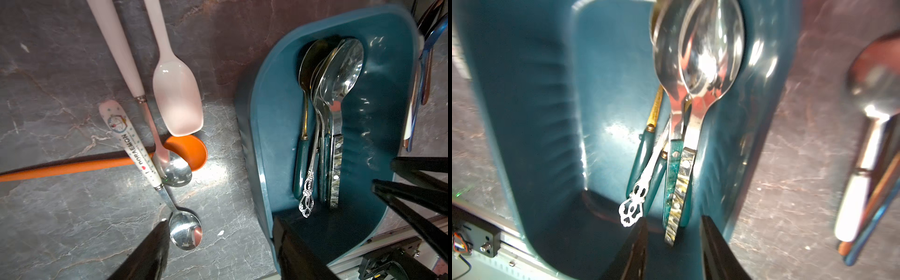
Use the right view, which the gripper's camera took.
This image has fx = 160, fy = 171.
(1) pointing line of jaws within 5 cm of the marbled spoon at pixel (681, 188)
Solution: Yes
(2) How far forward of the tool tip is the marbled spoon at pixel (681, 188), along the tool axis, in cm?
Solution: Close to 4.9 cm.
